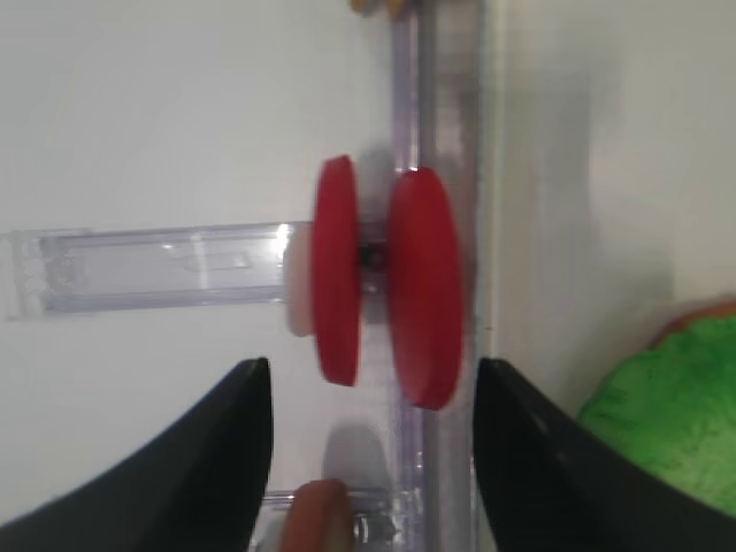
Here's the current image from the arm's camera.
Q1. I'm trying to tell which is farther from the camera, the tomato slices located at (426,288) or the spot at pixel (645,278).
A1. Comparing the tomato slices located at (426,288) with the spot at pixel (645,278), the object at greater depth is the spot at pixel (645,278).

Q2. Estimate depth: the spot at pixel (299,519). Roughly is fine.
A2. From the lens, the spot at pixel (299,519) is about 200mm away.

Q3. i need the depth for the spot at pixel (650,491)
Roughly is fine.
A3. The z-distance from the camera to the spot at pixel (650,491) is 70mm.

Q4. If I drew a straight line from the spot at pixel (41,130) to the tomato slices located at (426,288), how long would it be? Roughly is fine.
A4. The segment joining the spot at pixel (41,130) and the tomato slices located at (426,288) has a length of 184mm.

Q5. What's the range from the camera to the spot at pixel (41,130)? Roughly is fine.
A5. By my estimate, the spot at pixel (41,130) is 243mm from the camera.

